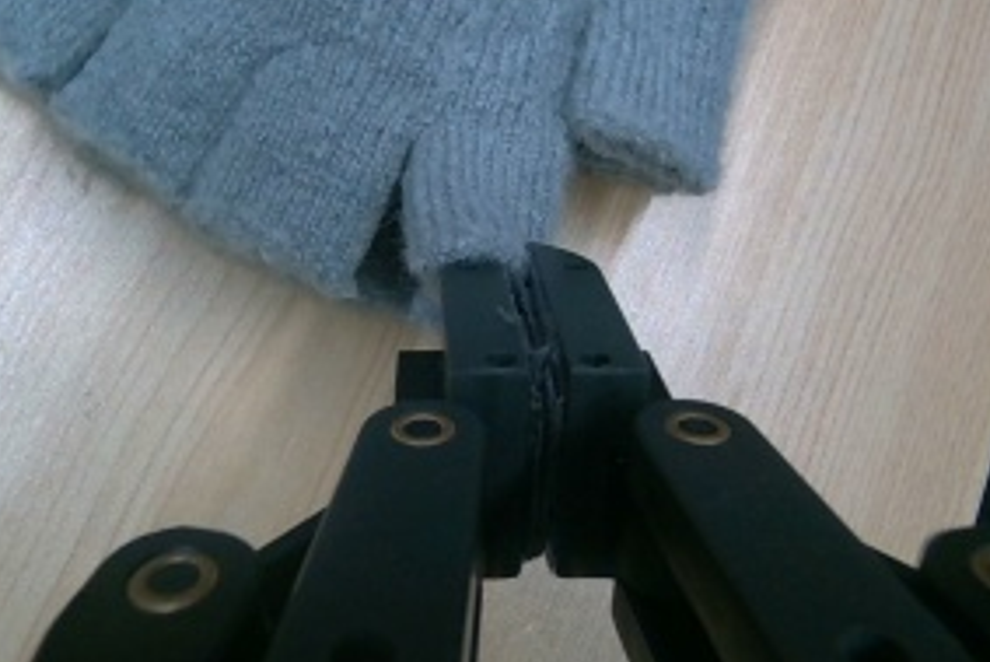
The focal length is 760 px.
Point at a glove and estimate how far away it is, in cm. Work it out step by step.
Location: (306, 57)
Edge pixels: (47, 103), (722, 103)
Size in the image = 722 - 47 = 675 px
Physical size: about 10.2 cm
Distance from the camera = focal length * physical size / size in the image = 760 * 10.2 / 675 = 11.5 cm
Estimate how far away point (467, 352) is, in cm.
8.4
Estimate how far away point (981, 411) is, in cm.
14.6
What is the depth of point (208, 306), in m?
0.124
